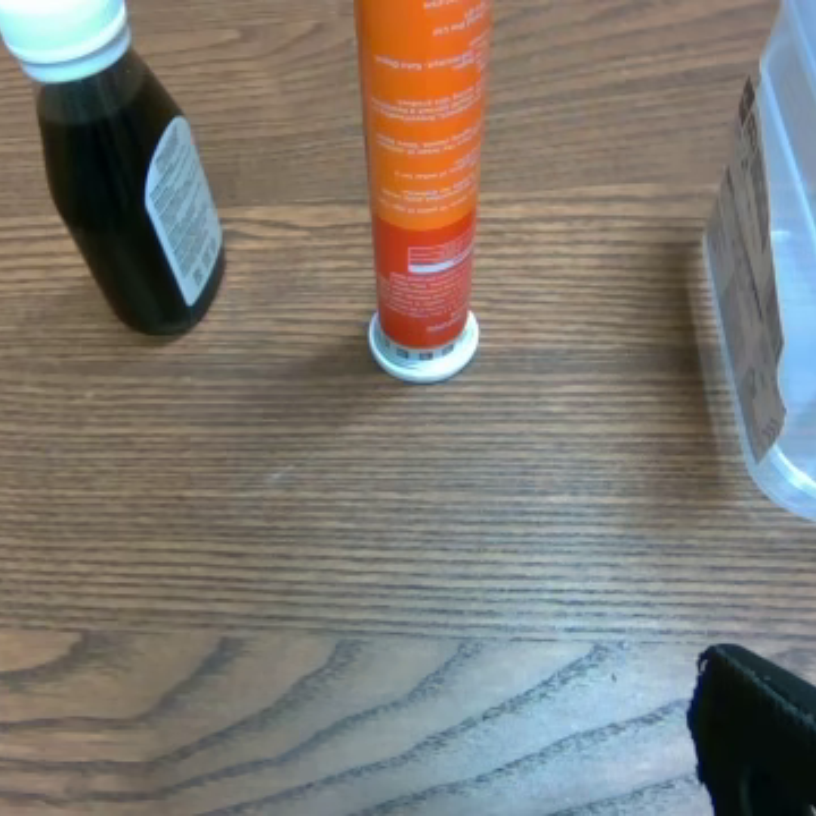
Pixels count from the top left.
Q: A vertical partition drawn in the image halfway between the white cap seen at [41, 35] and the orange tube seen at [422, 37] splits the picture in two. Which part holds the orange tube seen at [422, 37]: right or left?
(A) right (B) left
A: A
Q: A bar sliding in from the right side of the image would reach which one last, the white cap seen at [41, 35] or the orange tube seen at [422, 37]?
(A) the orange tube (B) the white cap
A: B
